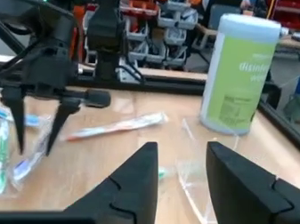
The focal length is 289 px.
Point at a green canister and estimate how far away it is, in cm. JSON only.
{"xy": [240, 73], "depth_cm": 50.6}
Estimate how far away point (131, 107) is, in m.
0.617
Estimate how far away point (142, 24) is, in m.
2.244
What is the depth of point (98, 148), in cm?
45.9
